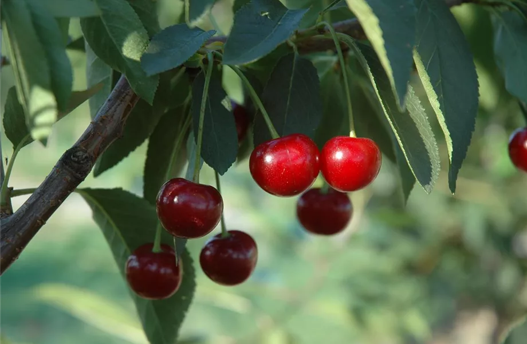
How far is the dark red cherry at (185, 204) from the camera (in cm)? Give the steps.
Edge pixels: (156, 207), (223, 207)
Physical size ≈ 2.0 cm
Size in pixels = 223 − 156 = 67 px
Focal length ≈ 1340 px
Depth = focal length × physical size / size in pixels = 1340 × 2.0 / 67 = 40.0 cm
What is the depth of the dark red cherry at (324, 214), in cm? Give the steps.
Edge pixels: (296, 211), (353, 211)
Physical size ≈ 2.1 cm
Size in pixels = 353 − 296 = 57 px
Depth = focal length × physical size / size in pixels = 1340 × 2.1 / 57 = 49.4 cm
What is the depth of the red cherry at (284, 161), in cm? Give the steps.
Edge pixels: (249, 165), (319, 165)
Physical size ≈ 2.2 cm
Size in pixels = 319 − 249 = 70 px
Depth = focal length × physical size / size in pixels = 1340 × 2.2 / 70 = 42.1 cm
